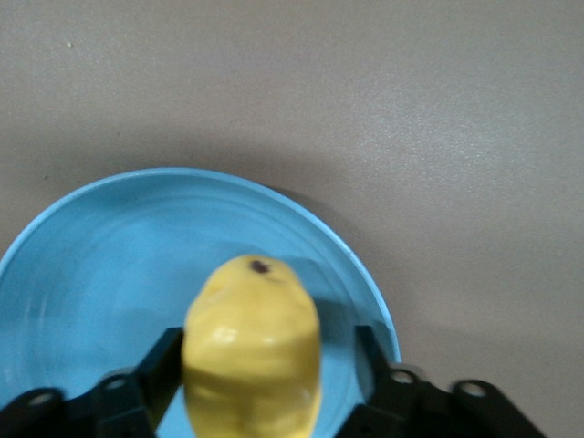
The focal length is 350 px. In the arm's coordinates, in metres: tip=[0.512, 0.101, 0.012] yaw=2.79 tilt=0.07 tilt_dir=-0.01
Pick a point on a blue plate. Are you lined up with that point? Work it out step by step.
Blue plate: at (106, 271)
Spot straight below the gripper: (270, 349)
Offset right in the picture ≈ -0.083 m
Offset up in the picture ≈ 0.034 m
Picture right, in the arm's axes = (cos(yaw), sin(yaw)) = (cos(2.79), sin(2.79)) = (-0.939, 0.344)
Picture up, in the arm's axes = (-sin(yaw), cos(yaw)) = (-0.344, -0.939)
Move = offset right × picture right + offset up × picture up = -0.083 × (-0.939, 0.344) + 0.034 × (-0.344, -0.939) = (0.066, -0.060) m
Goal = tip + move = (0.512, 0.101) + (0.066, -0.060) = (0.578, 0.041) m
Length of the move = √(0.066² + (-0.060)²) = 0.089 m
Lined up (within 0.02 m)? 0.089 ≥ 0.02, so no
